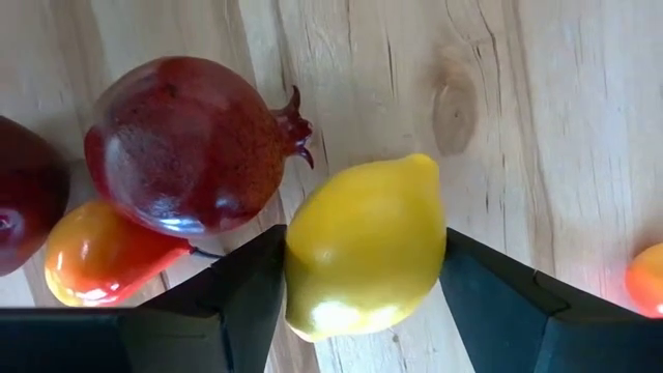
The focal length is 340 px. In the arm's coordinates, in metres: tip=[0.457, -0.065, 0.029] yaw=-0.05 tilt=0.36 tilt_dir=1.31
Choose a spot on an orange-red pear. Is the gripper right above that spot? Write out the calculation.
Orange-red pear: pixel (98, 260)
Where the gripper would land: (364, 247)
Error right in the picture ≈ -0.072 m
Error up in the picture ≈ 0.000 m
Picture right, in the arm's axes = (cos(yaw), sin(yaw)) = (cos(-0.05), sin(-0.05)) = (0.999, -0.050)
Picture up, in the arm's axes = (-sin(yaw), cos(yaw)) = (0.050, 0.999)
Move = error right × picture right + error up × picture up = -0.072 × (0.999, -0.050) + 0.000 × (0.050, 0.999) = (-0.072, 0.004) m
New position = tip + move = (0.457, -0.065) + (-0.072, 0.004) = (0.385, -0.061) m
Distance to move = √((-0.072)² + 0.004²) = 0.072 m
Lined up (within 0.02 m)? 0.072 ≥ 0.02, so no
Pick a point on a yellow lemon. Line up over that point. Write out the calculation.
Yellow lemon: pixel (365, 247)
Where the gripper would land: (364, 247)
Error right in the picture ≈ -0.004 m
Error up in the picture ≈ 0.005 m
Picture right, in the arm's axes = (cos(yaw), sin(yaw)) = (cos(-0.05), sin(-0.05)) = (0.999, -0.050)
Picture up, in the arm's axes = (-sin(yaw), cos(yaw)) = (0.050, 0.999)
Move = error right × picture right + error up × picture up = -0.004 × (0.999, -0.050) + 0.005 × (0.050, 0.999) = (-0.004, 0.005) m
New position = tip + move = (0.457, -0.065) + (-0.004, 0.005) = (0.453, -0.060) m
Distance to move = √((-0.004)² + 0.005²) = 0.006 m
Already lined up (within 0.02 m)? 0.006 < 0.02, so yes
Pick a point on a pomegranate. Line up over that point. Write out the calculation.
Pomegranate: pixel (188, 146)
Where the gripper would land: (364, 247)
Error right in the picture ≈ -0.043 m
Error up in the picture ≈ 0.028 m
Picture right, in the arm's axes = (cos(yaw), sin(yaw)) = (cos(-0.05), sin(-0.05)) = (0.999, -0.050)
Picture up, in the arm's axes = (-sin(yaw), cos(yaw)) = (0.050, 0.999)
Move = error right × picture right + error up × picture up = -0.043 × (0.999, -0.050) + 0.028 × (0.050, 0.999) = (-0.042, 0.030) m
New position = tip + move = (0.457, -0.065) + (-0.042, 0.030) = (0.415, -0.035) m
Distance to move = √((-0.042)² + 0.030²) = 0.052 m
Already lined up (within 0.02 m)? 0.052 ≥ 0.02, so no
